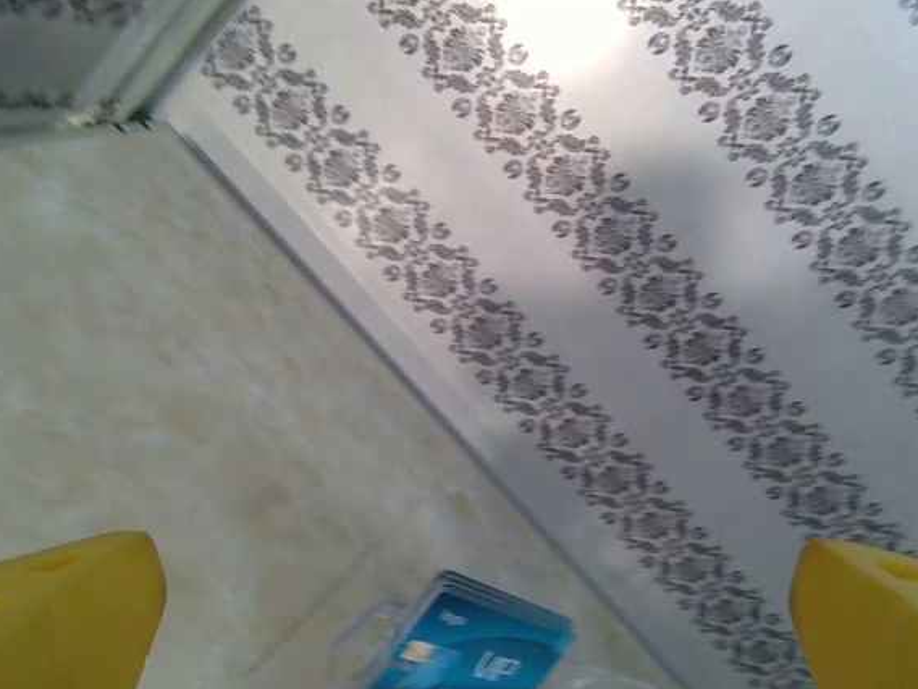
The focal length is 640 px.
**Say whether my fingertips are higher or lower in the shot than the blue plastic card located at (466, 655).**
higher

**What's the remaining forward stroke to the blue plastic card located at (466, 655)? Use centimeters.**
9.9

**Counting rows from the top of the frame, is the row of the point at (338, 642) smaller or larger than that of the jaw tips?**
larger

